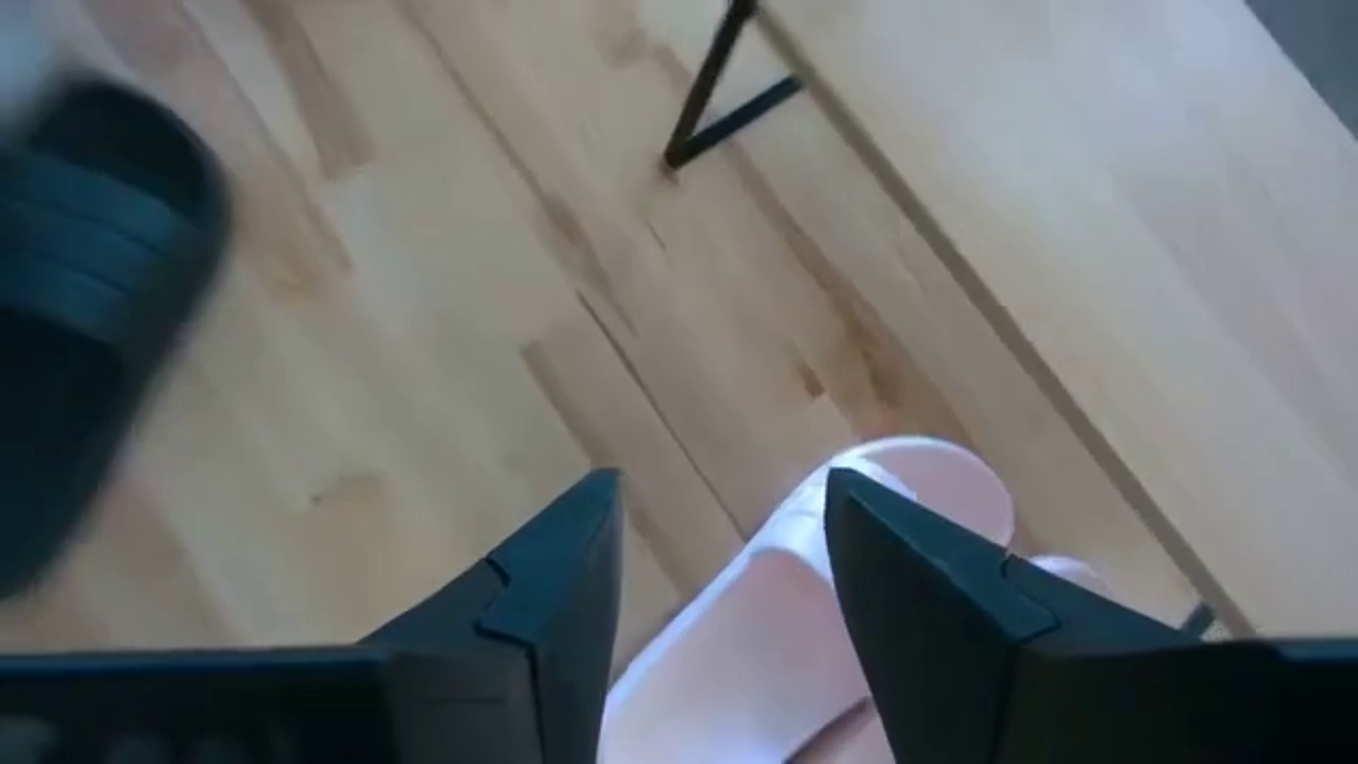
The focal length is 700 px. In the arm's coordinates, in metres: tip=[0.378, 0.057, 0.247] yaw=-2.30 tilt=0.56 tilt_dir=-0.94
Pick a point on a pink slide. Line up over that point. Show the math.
Pink slide: pixel (733, 690)
Going straight down, the gripper lands at: (630, 507)
Error right in the picture: about 0.050 m
Error up in the picture: about -0.087 m
Picture right, in the arm's axes = (cos(yaw), sin(yaw)) = (cos(-2.30), sin(-2.30)) = (-0.666, -0.746)
Picture up, in the arm's axes = (-sin(yaw), cos(yaw)) = (0.746, -0.666)
Move = error right * picture right + error up * picture up = 0.050 * (-0.666, -0.746) + (-0.087) * (0.746, -0.666) = (-0.098, 0.021) m
New position = tip + move = (0.378, 0.057) + (-0.098, 0.021) = (0.280, 0.078) m
Distance to move = sqrt((-0.098)^2 + 0.021^2) = 0.100 m
Lined up already (within 0.02 m)? 0.100 >= 0.02, so no
